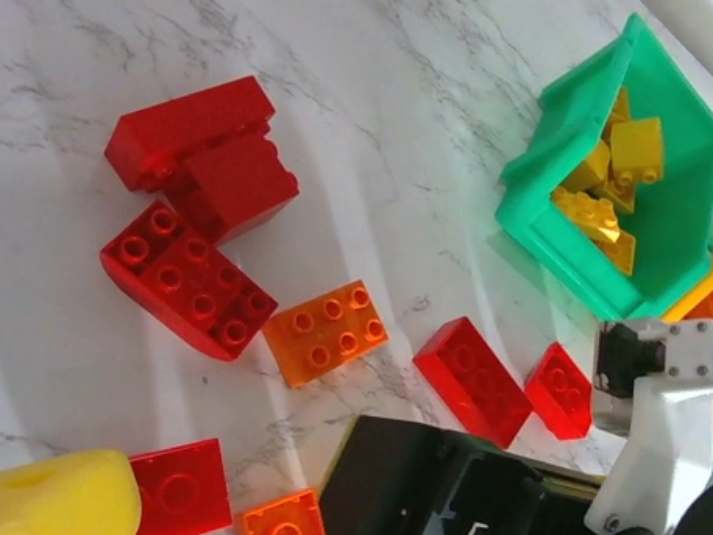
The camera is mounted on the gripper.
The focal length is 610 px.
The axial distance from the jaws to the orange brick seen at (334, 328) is 16cm.
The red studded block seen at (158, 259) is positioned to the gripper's left.
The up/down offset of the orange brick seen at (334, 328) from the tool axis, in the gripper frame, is 8cm down.
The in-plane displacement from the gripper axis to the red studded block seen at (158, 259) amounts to 11cm to the left and 3cm down.
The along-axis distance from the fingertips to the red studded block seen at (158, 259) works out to 14cm.
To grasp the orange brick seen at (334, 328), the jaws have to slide left.
